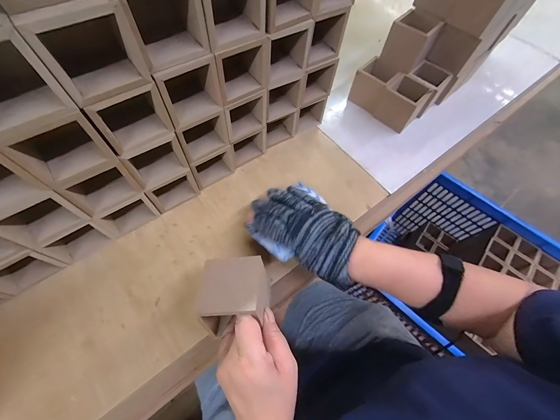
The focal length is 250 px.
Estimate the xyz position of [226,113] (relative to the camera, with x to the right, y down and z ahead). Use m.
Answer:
(-0.064, -0.115, 0.301)

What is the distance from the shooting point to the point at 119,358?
27.8 cm

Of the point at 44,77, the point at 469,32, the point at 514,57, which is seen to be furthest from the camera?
the point at 514,57

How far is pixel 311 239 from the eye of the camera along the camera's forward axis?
0.922 ft

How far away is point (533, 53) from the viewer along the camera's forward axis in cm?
61.3

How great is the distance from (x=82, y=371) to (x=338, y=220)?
328mm

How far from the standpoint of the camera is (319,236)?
284mm

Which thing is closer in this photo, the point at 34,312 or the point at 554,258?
the point at 34,312

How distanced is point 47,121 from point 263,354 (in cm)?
25.1

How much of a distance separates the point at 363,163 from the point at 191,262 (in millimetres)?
309

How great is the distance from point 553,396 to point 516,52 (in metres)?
0.853

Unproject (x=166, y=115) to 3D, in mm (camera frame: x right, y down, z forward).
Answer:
(-115, -96, 253)

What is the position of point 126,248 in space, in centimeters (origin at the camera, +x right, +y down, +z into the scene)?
(-20.3, 5.1, 33.2)

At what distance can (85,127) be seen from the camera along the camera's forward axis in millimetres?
209

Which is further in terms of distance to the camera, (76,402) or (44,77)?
(76,402)

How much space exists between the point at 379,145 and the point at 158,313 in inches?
16.70

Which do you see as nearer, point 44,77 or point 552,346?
point 44,77

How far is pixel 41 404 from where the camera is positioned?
257mm

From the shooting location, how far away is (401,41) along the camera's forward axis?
410mm

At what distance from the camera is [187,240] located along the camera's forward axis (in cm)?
34.0

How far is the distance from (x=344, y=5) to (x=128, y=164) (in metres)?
0.311

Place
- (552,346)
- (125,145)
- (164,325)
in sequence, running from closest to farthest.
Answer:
(552,346) → (125,145) → (164,325)

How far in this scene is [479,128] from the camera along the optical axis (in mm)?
460
